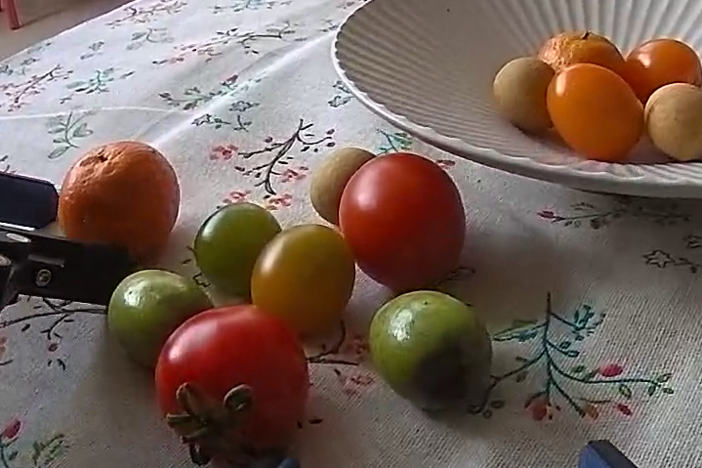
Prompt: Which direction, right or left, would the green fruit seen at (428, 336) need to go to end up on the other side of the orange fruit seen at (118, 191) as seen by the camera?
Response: left

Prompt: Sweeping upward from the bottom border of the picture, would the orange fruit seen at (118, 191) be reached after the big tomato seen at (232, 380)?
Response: yes

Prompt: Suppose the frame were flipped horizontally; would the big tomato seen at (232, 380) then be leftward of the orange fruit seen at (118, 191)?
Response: yes

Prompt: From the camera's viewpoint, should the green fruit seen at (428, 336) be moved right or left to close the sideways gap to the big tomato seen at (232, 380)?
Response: left

